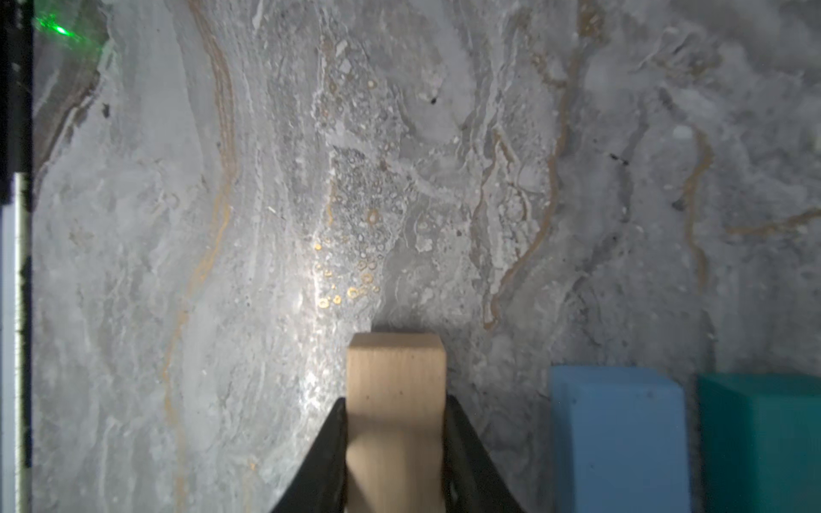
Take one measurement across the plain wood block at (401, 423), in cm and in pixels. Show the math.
Real size ≈ 2.6 cm
Edge pixels: (348, 422), (443, 424)
Size in the image = √((443 − 348)² + (424 − 422)²) = 95 px
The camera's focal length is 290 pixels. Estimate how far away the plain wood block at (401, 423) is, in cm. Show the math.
Distance from the camera = focal length × real size ÷ size in the image = 290 × 2.6 ÷ 95 = 7.9 cm
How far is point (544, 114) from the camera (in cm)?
9.3
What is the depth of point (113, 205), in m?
0.12
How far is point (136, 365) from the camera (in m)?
0.11
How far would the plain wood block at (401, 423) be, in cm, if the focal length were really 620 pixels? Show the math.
Distance from the camera = focal length × real size ÷ size in the image = 620 × 2.6 ÷ 95 = 17.0 cm
